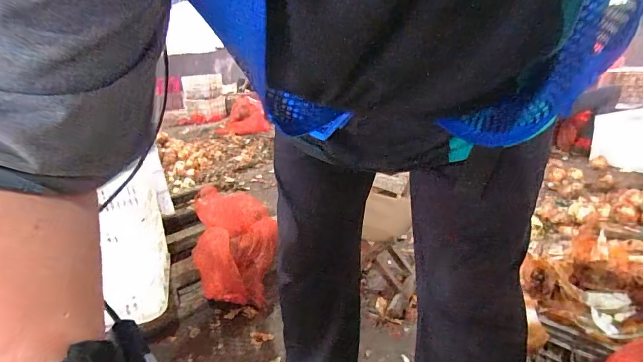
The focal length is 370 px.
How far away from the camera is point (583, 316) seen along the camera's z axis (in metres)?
0.604

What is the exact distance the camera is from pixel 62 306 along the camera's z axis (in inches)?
9.08

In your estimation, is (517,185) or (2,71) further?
(517,185)

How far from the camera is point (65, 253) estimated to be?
24.6 centimetres

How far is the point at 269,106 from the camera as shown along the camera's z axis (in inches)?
11.86

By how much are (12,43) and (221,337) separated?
1.008 m

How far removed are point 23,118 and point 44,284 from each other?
10.0 centimetres

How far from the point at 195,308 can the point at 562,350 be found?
0.946 meters

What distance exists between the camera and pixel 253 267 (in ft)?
3.895

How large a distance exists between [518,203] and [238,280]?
0.823m

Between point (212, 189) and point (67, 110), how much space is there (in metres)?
1.328

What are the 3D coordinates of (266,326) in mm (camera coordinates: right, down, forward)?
(-160, 420, 1068)

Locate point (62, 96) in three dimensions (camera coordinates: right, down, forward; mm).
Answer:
(-146, -48, 209)

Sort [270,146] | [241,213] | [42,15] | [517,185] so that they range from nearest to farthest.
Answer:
[42,15]
[517,185]
[241,213]
[270,146]

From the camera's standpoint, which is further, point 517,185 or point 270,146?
point 270,146

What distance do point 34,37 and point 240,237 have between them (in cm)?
110.0

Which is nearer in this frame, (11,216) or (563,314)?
(11,216)

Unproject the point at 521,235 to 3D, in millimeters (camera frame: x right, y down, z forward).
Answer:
(256, 70, 472)

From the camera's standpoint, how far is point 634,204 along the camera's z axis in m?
1.293

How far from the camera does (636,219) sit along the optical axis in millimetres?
1256

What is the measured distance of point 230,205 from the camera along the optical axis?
141.7cm

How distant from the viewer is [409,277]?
122.2 cm

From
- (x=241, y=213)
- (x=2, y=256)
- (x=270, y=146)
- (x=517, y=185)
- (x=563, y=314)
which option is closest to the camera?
(x=2, y=256)
